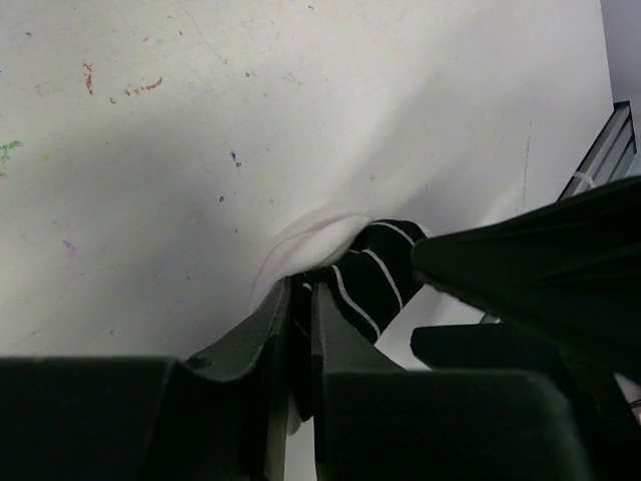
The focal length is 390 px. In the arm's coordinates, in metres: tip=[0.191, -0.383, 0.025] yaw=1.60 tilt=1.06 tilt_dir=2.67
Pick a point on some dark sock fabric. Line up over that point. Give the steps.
Dark sock fabric: at (371, 283)
Going straight down, the gripper lands at: (277, 284)
Offset right in the picture ~ 0.021 m
Offset up in the picture ~ 0.002 m
Picture right, in the arm's axes = (cos(yaw), sin(yaw)) = (cos(1.60), sin(1.60)) = (-0.029, 1.000)
Picture up, in the arm's axes = (-sin(yaw), cos(yaw)) = (-1.000, -0.029)
Move = offset right * picture right + offset up * picture up = 0.021 * (-0.029, 1.000) + 0.002 * (-1.000, -0.029) = (-0.003, 0.021) m
Goal = tip + move = (0.191, -0.383) + (-0.003, 0.021) = (0.188, -0.362) m
Distance to move = sqrt((-0.003)**2 + 0.021**2) = 0.021 m
Lined up already (within 0.02 m)? 0.021 >= 0.02, so no
